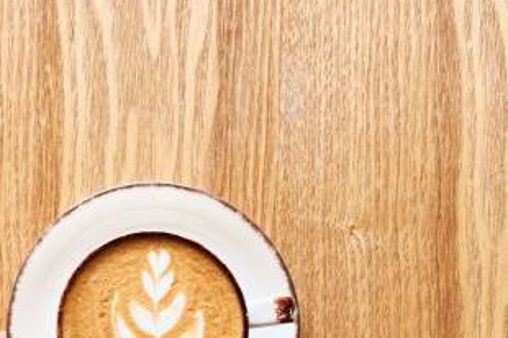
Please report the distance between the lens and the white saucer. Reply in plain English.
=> About 827 millimeters from the camera.
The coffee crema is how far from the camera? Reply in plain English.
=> I'd estimate 801 millimeters.
